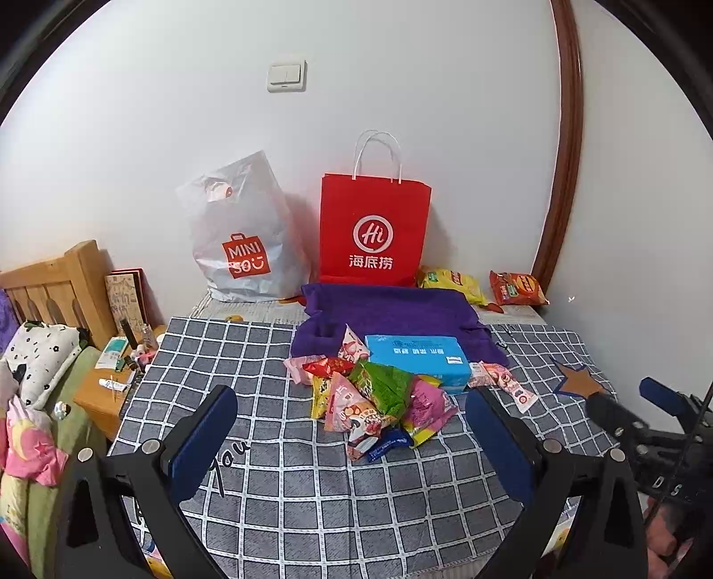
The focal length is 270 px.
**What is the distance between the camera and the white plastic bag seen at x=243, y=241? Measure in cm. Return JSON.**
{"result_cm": 51.0}

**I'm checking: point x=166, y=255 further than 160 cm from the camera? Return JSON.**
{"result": false}

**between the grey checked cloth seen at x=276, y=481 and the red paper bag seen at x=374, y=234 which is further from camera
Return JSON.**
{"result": "red paper bag"}

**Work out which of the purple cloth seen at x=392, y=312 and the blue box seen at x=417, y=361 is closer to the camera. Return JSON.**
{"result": "blue box"}

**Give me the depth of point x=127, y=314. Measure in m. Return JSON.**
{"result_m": 0.669}

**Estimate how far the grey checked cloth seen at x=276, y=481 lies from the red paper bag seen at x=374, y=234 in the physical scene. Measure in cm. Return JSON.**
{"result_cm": 49.1}

